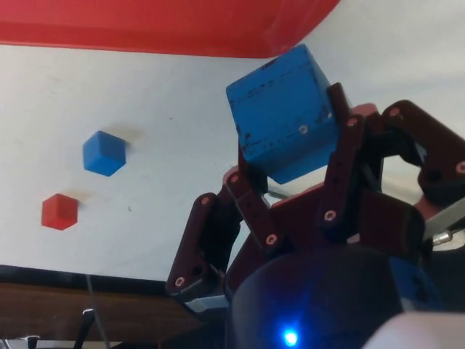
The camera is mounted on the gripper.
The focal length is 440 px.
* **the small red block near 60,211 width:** 3.9cm
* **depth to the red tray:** 32.4cm
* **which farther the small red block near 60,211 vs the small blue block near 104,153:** The small red block
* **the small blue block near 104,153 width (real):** 4.6cm
